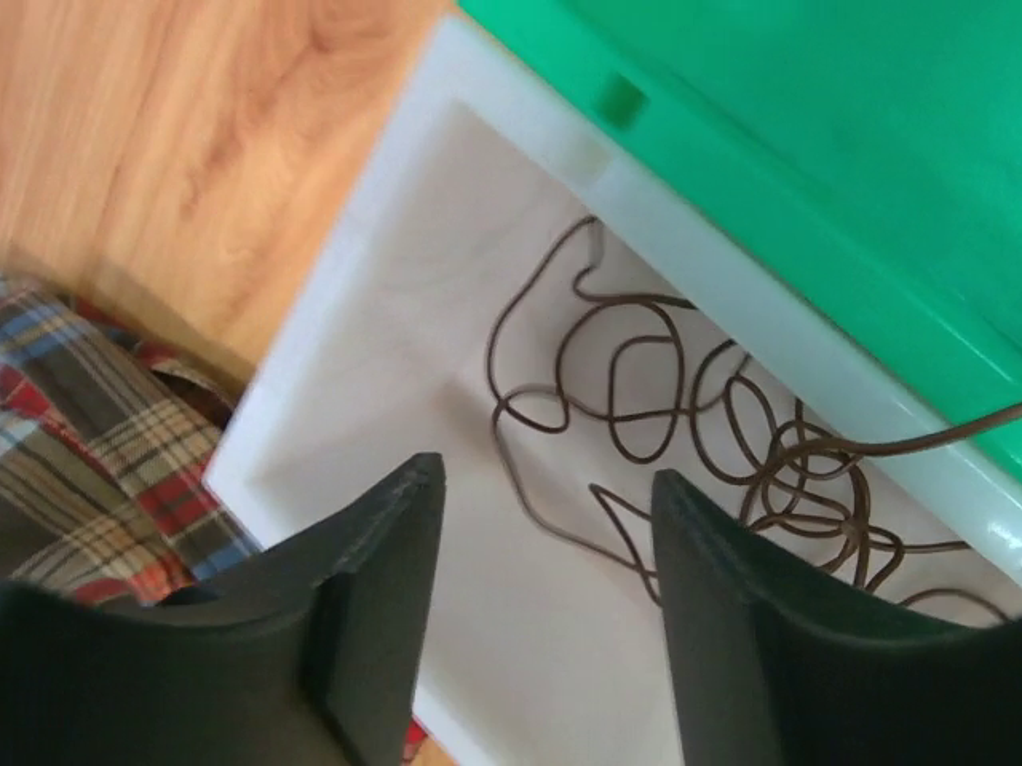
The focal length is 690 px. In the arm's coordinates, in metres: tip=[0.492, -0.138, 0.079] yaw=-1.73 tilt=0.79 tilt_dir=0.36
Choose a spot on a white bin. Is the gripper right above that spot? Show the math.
White bin: pixel (543, 677)
Spot straight below the gripper: (632, 422)
Gap right in the picture ≈ -0.003 m
Gap up in the picture ≈ -0.055 m
Picture right, in the arm's axes = (cos(yaw), sin(yaw)) = (cos(-1.73), sin(-1.73)) = (-0.159, -0.987)
Picture up, in the arm's axes = (-sin(yaw), cos(yaw)) = (0.987, -0.159)
Move = gap right · picture right + gap up · picture up = -0.003 · (-0.159, -0.987) + (-0.055) · (0.987, -0.159) = (-0.054, 0.012) m
Target = tip + move = (0.492, -0.138) + (-0.054, 0.012) = (0.438, -0.126) m
Length of the move = √((-0.054)² + 0.012²) = 0.055 m
Lined up (within 0.02 m)? 0.055 ≥ 0.02, so no
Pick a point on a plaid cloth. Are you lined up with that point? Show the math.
Plaid cloth: pixel (40, 423)
Spot straight below the gripper: (632, 422)
Gap right in the picture ≈ -0.190 m
Gap up in the picture ≈ -0.013 m
Picture right, in the arm's axes = (cos(yaw), sin(yaw)) = (cos(-1.73), sin(-1.73)) = (-0.159, -0.987)
Picture up, in the arm's axes = (-sin(yaw), cos(yaw)) = (0.987, -0.159)
Move = gap right · picture right + gap up · picture up = -0.190 · (-0.159, -0.987) + (-0.013) · (0.987, -0.159) = (0.017, 0.190) m
Target = tip + move = (0.492, -0.138) + (0.017, 0.190) = (0.509, 0.052) m
Length of the move = √(0.017² + 0.190²) = 0.191 m
Lined up (within 0.02 m)? 0.191 ≥ 0.02, so no
